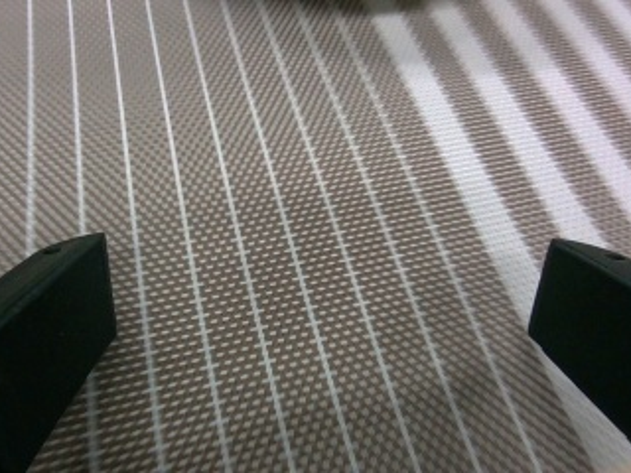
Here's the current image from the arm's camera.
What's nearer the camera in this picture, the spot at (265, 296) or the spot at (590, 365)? the spot at (590, 365)
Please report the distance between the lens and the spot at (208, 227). roughly 12.0 centimeters
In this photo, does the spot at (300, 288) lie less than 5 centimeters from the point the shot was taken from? no
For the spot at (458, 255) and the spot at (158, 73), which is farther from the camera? the spot at (158, 73)
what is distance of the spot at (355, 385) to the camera roughly 10.4 centimeters
